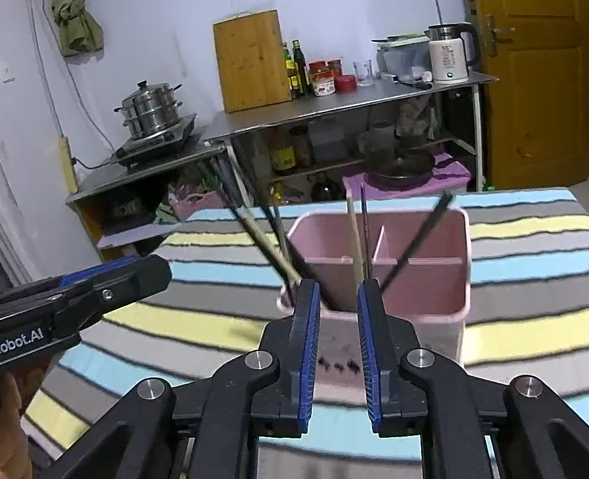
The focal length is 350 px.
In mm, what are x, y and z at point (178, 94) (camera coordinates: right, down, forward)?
(-576, -678, 1537)

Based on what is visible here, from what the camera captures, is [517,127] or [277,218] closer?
[277,218]

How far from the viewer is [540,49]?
115.4 centimetres

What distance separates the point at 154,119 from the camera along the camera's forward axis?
1.284m

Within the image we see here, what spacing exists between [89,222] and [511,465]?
1.616 m

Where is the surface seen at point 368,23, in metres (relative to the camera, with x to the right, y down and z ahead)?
(0.329, -1.008, 1.409)

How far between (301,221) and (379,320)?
0.225m

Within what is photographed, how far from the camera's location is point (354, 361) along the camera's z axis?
0.285 metres

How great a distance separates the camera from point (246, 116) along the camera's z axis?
4.563 feet

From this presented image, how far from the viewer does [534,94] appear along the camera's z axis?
127.2 cm

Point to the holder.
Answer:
(384,271)

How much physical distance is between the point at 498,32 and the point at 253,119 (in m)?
1.109

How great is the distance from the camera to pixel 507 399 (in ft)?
0.209

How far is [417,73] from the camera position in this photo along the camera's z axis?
1317 mm

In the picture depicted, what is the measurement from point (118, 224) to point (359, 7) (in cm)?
148.7

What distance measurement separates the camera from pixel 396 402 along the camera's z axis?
7.0cm

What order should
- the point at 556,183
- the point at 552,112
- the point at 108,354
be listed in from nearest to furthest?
the point at 108,354, the point at 552,112, the point at 556,183

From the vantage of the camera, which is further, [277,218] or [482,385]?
[277,218]
